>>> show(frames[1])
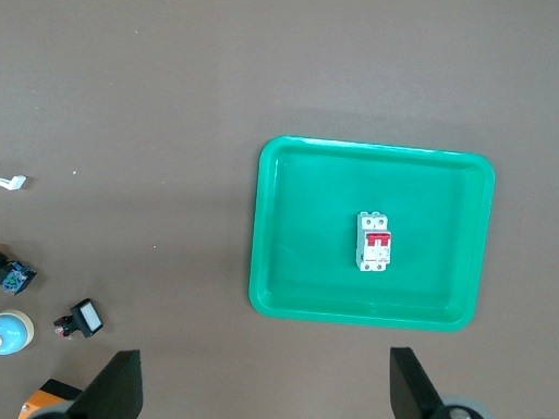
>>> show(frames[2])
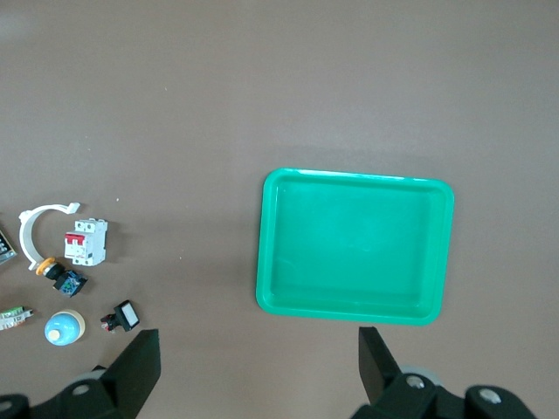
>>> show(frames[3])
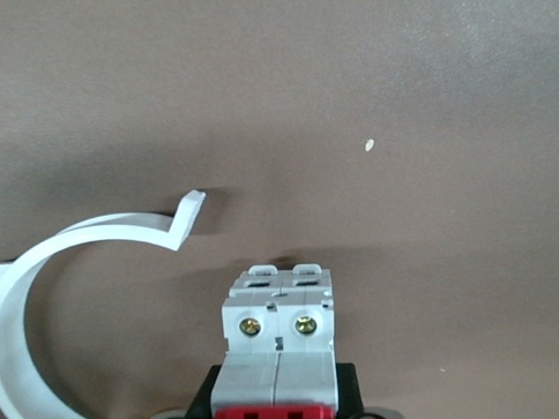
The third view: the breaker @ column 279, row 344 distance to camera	14.3 centimetres
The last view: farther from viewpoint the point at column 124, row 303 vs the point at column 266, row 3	the point at column 124, row 303
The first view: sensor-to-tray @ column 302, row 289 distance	63.9 centimetres
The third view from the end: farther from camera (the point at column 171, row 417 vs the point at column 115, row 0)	the point at column 171, row 417
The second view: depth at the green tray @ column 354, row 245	62.0 centimetres
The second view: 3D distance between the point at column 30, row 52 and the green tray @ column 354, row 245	68.1 centimetres
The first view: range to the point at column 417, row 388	11.9 centimetres
